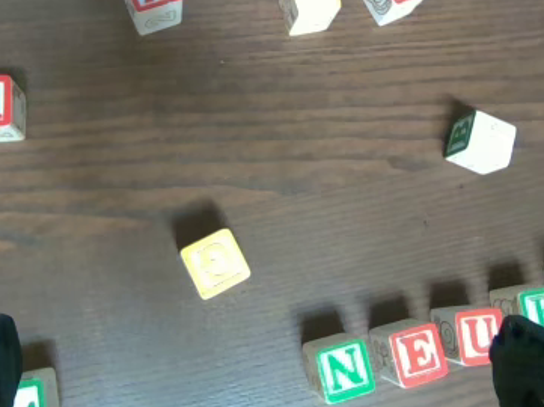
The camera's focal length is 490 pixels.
Q: Checking: how far is the yellow-faced cube at (216,266) from my camera right now? No need to be exact.
A: Depth: 269 mm.
Q: What width must the gripper clear to close on the yellow-faced cube at (216,266)? No need to be exact.
A: That'd be about 30 mm.
